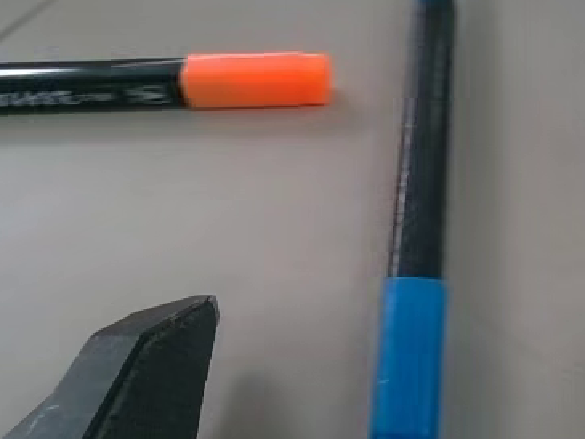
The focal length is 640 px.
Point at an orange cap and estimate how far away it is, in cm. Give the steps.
Pixel: (255, 80)
Opposite edges: (180, 81), (329, 78)
Size in pixels = √((329 − 180)² + (81 − 78)²) = 149 px
Physical size ≈ 3.6 cm
Distance = focal length × physical size ÷ size in pixels = 640 × 3.6 ÷ 149 = 15.5 cm
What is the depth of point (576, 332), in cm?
10.9
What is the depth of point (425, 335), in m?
0.098
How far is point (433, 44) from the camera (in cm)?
14.2
